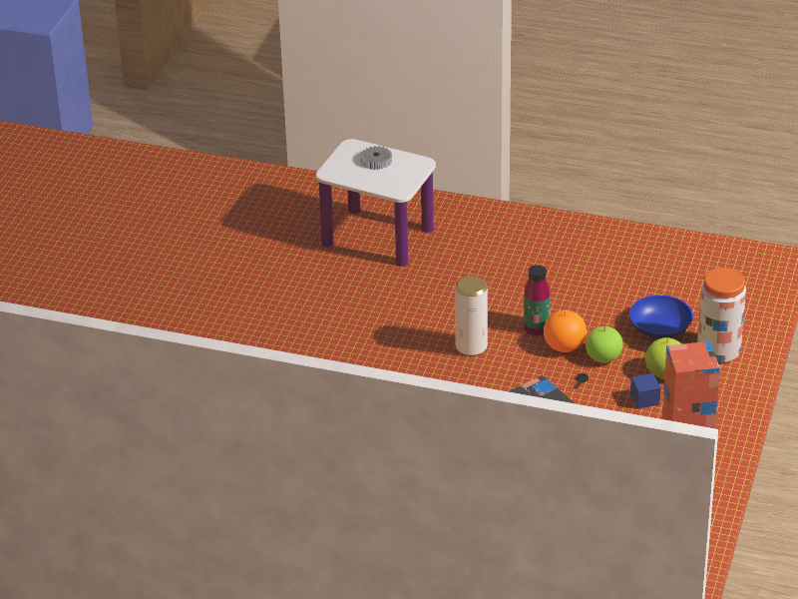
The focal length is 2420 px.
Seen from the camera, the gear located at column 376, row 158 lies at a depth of fourteen feet.
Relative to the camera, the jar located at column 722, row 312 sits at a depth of thirteen feet.
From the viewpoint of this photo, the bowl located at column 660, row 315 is fourteen feet away.
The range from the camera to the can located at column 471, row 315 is thirteen feet.
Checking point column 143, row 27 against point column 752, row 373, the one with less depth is point column 752, row 373.
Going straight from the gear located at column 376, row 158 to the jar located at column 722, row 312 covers two feet.
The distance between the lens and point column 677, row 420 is twelve feet.
